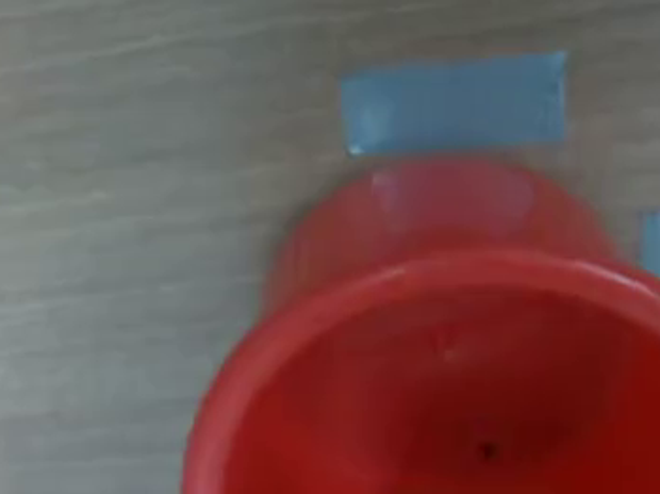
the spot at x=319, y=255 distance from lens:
21.4 cm
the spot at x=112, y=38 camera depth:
23.1 cm
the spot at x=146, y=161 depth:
24.1 cm
